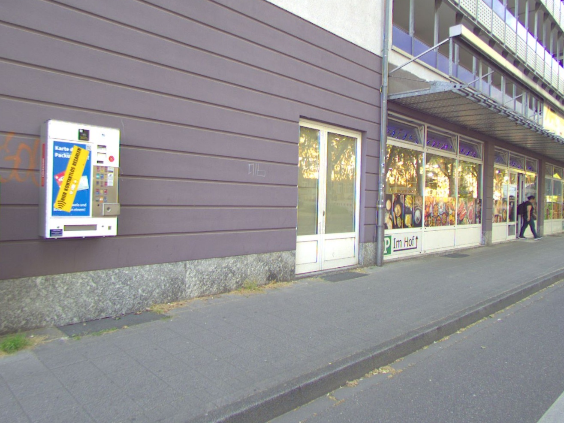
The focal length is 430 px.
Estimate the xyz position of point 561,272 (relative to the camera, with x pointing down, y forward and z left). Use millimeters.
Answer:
(1163, 9069, -5576)

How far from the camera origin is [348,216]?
25.9ft

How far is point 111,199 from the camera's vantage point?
4.06 meters

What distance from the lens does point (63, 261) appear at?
3982 mm

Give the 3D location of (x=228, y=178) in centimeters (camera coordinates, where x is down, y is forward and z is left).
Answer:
(-41, 552, 71)

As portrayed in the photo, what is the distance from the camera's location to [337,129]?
24.6 ft

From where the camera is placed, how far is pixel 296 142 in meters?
6.53

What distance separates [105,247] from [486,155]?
11.9 meters

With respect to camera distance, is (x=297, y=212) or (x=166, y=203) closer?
(x=166, y=203)

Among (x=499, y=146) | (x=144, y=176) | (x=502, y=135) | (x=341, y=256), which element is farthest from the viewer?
(x=499, y=146)

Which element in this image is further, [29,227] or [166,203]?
[166,203]

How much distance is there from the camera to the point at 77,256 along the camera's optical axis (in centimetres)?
409

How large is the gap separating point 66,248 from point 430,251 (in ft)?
27.2

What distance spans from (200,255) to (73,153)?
202cm

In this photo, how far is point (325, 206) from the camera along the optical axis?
7.31 m

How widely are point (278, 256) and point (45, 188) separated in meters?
3.42

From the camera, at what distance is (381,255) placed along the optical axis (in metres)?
8.30

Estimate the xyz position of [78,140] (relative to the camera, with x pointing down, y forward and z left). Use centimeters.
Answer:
(-63, 383, 191)

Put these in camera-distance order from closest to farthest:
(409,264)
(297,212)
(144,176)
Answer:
(144,176) → (297,212) → (409,264)

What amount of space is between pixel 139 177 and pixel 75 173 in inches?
33.6

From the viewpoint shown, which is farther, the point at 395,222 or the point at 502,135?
the point at 502,135

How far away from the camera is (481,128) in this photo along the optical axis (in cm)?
1216

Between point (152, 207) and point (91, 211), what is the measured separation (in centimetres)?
83
